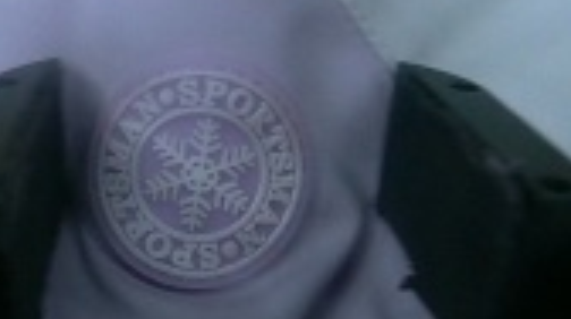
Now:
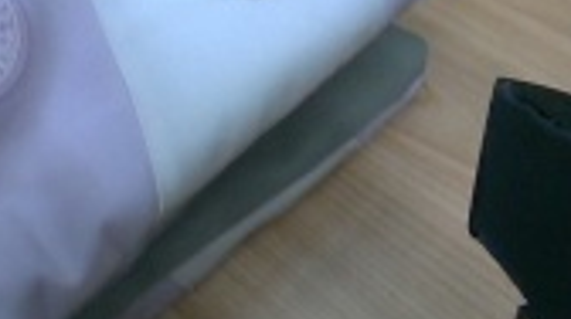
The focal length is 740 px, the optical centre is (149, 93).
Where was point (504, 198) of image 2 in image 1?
on the gripper
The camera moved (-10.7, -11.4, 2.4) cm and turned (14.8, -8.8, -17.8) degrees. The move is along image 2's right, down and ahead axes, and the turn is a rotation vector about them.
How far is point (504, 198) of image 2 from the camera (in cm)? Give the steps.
Same point in image 1: it moves with the camera, so can't triangulate
Depth by eye ≈ 9.2 cm
